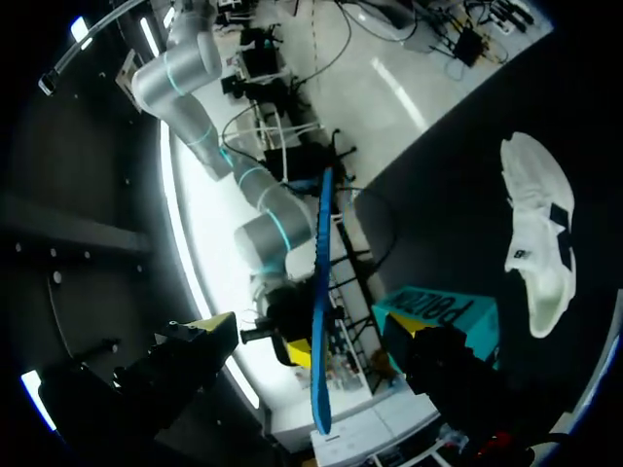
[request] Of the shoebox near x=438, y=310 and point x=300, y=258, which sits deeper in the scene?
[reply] Point x=300, y=258
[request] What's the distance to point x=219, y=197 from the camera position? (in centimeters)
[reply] 302.4 cm
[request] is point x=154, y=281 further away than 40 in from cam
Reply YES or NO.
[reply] YES
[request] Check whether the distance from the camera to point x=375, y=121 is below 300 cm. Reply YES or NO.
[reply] YES
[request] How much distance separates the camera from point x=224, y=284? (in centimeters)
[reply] 292.3 cm
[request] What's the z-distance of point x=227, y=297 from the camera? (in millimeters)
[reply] 2913 mm
